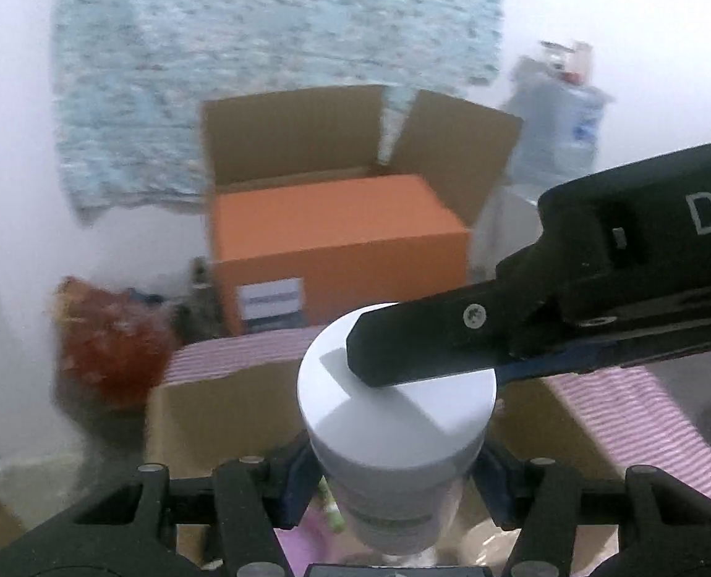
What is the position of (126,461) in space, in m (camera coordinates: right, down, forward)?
(-0.581, 0.413, 0.997)

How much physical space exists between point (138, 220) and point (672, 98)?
2157mm

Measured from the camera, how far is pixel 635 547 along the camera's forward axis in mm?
56

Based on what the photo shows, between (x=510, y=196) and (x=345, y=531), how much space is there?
1419mm

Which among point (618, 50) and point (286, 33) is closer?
point (286, 33)

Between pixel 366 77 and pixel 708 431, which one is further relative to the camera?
pixel 366 77

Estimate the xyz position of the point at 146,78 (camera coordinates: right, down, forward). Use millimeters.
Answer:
(-613, -618, 1155)

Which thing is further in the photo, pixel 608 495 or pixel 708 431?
pixel 708 431

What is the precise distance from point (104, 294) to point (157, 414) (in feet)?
3.045

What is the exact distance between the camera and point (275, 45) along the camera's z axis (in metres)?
1.213

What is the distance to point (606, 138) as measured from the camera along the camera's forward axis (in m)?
1.610

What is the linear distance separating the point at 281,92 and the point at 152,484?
39.10 inches

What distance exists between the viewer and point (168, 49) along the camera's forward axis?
3.705 ft

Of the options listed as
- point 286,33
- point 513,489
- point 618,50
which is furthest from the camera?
point 618,50

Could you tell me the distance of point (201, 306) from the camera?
1379mm

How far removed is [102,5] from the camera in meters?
1.006

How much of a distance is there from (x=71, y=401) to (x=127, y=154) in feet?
2.406

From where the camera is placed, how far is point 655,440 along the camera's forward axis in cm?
41.0

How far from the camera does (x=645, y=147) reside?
5.460ft

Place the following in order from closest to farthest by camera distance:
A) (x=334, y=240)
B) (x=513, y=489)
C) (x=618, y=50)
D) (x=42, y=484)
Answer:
1. (x=513, y=489)
2. (x=334, y=240)
3. (x=42, y=484)
4. (x=618, y=50)

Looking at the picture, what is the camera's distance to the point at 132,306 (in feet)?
3.811

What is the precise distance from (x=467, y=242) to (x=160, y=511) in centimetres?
75.9

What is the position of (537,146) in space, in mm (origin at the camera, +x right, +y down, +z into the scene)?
(594, -485, 1417)
